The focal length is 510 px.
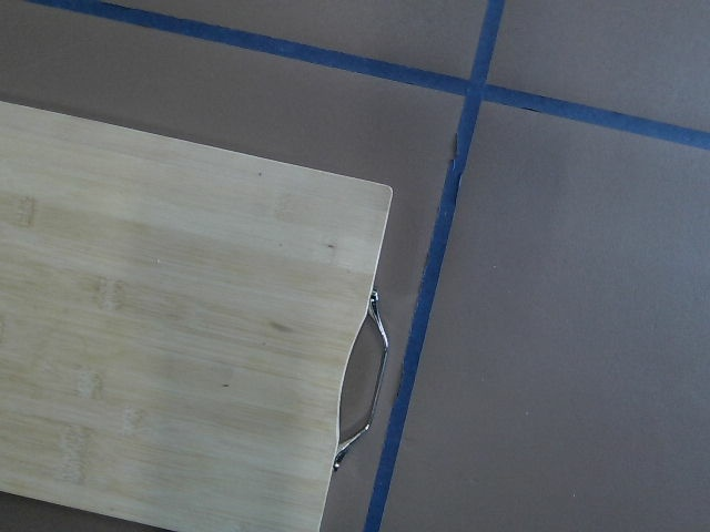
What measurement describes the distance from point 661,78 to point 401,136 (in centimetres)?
16.5

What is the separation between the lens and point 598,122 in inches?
12.55

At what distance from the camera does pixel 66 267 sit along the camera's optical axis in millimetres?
317

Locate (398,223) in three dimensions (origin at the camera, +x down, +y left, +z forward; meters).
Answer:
(-0.026, -0.027, 0.324)

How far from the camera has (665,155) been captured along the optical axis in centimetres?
31.9

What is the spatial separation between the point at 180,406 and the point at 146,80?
0.206 meters

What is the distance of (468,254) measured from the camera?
12.77 inches

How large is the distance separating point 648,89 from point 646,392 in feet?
0.626

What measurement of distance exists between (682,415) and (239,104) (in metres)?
0.344

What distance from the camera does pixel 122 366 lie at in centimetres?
31.9

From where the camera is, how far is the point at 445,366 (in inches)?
12.91

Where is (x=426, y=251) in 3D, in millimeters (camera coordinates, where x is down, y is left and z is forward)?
(-8, -44, 324)

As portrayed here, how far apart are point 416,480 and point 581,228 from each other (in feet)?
0.630

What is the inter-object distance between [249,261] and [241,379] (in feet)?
0.242

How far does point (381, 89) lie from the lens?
0.321 meters

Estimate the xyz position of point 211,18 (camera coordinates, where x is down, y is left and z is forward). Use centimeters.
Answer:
(-15.5, 9.1, 32.2)

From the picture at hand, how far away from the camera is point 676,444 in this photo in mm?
327

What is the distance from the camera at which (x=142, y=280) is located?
1.038 feet
